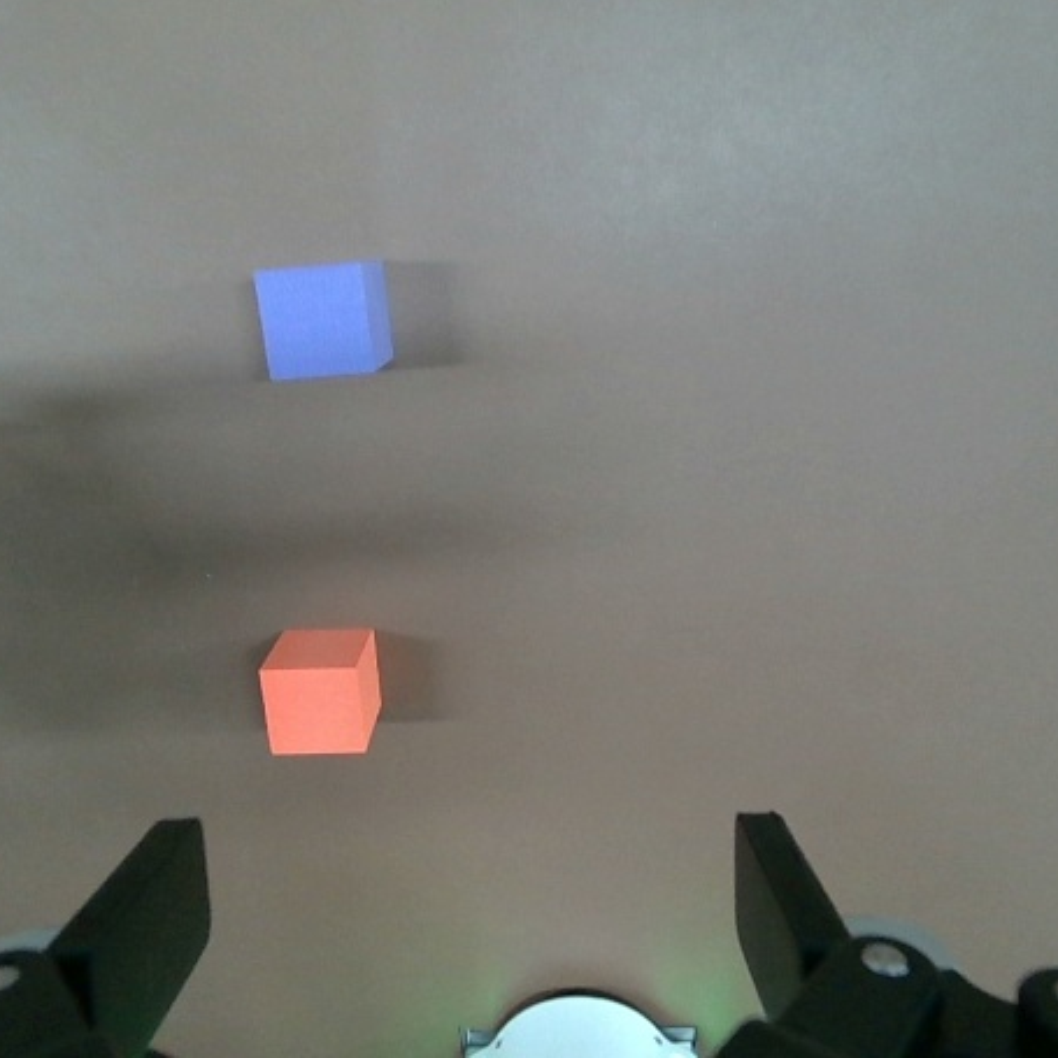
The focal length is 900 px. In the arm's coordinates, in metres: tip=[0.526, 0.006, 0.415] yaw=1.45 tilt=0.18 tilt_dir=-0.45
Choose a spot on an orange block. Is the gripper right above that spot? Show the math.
Orange block: pixel (322, 675)
Going straight down, the gripper lands at: (544, 414)
Gap right in the image ≈ -0.138 m
Gap up in the image ≈ -0.153 m
Image right, in the arm's axes = (cos(yaw), sin(yaw)) = (cos(1.45), sin(1.45)) = (0.121, 0.993)
Image up, in the arm's axes = (-sin(yaw), cos(yaw)) = (-0.993, 0.121)
Move = gap right × image right + gap up × image up = -0.138 × (0.121, 0.993) + (-0.153) × (-0.993, 0.121) = (0.135, -0.156) m
Goal = tip + move = (0.526, 0.006) + (0.135, -0.156) = (0.661, -0.150) m
Distance to move = √(0.135² + (-0.156)²) = 0.206 m
Lined up (within 0.02 m)? 0.206 ≥ 0.02, so no
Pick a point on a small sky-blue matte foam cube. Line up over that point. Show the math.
Small sky-blue matte foam cube: pixel (326, 312)
Going straight down, the gripper lands at: (544, 414)
Gap right in the image ≈ -0.116 m
Gap up in the image ≈ 0.068 m
Image right, in the arm's axes = (cos(yaw), sin(yaw)) = (cos(1.45), sin(1.45)) = (0.121, 0.993)
Image up, in the arm's axes = (-sin(yaw), cos(yaw)) = (-0.993, 0.121)
Move = gap right × image right + gap up × image up = -0.116 × (0.121, 0.993) + 0.068 × (-0.993, 0.121) = (-0.082, -0.107) m
Goal = tip + move = (0.526, 0.006) + (-0.082, -0.107) = (0.444, -0.101) m
Distance to move = √((-0.082)² + (-0.107)²) = 0.135 m
Lined up before moving (within 0.02 m)? 0.135 ≥ 0.02, so no
